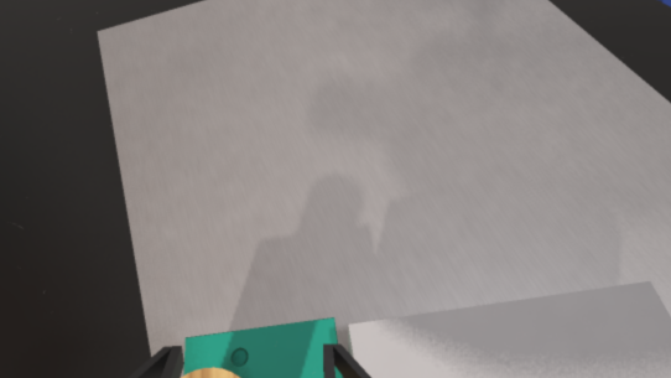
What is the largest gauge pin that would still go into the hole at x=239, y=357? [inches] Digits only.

0.3

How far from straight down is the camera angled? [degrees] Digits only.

31

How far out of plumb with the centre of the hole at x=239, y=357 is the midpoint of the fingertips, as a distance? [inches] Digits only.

1.1

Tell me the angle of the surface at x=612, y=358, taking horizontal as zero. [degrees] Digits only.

0

